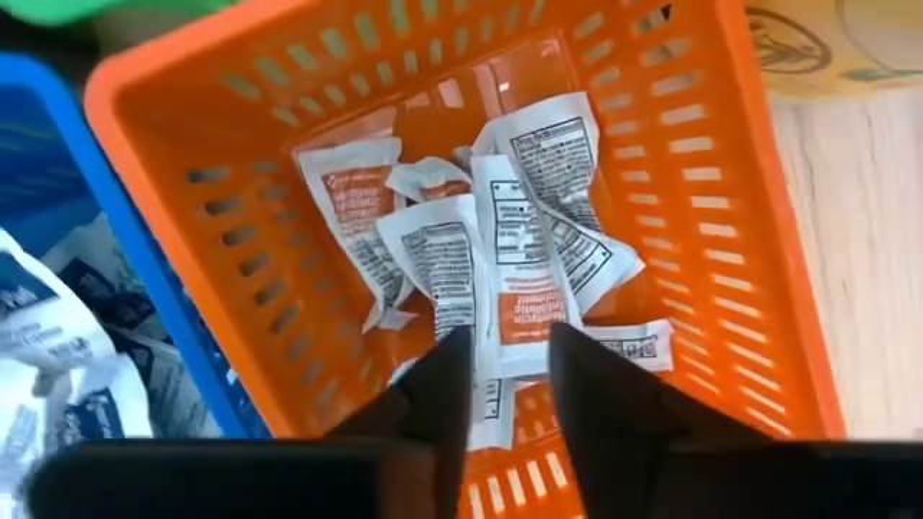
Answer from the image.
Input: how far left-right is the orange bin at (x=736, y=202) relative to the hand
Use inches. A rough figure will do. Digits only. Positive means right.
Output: 2
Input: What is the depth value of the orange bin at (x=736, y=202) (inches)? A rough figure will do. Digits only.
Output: 4
